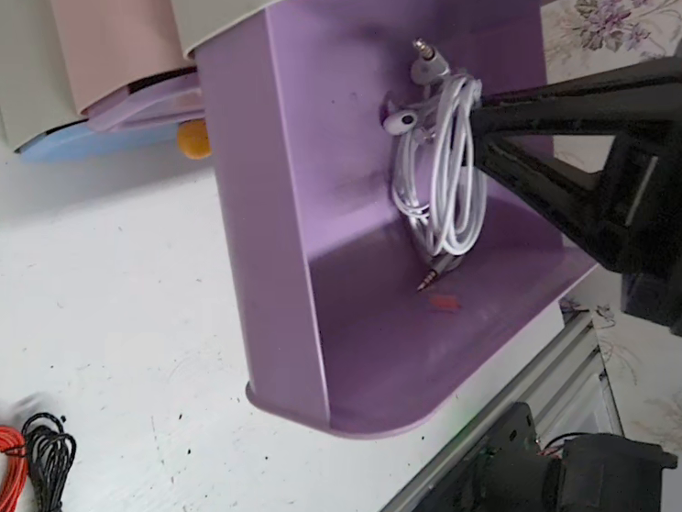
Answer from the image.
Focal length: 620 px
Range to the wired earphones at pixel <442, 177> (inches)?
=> 11.6
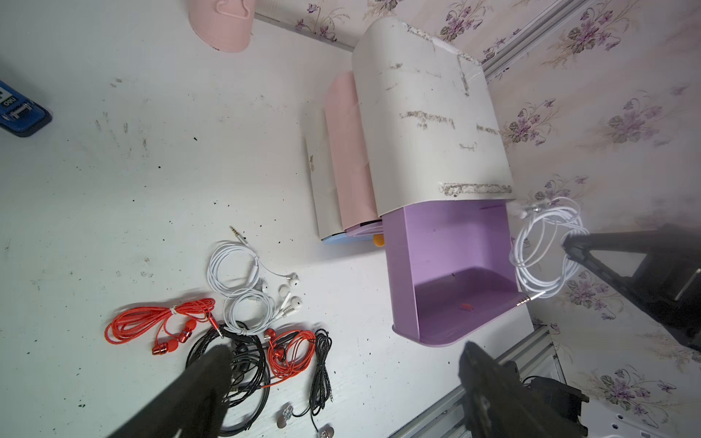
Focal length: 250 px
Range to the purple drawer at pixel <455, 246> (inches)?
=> 13.3
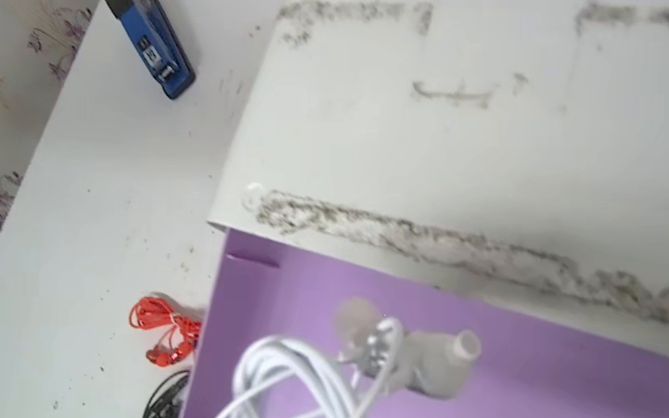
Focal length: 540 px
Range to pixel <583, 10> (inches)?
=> 6.4
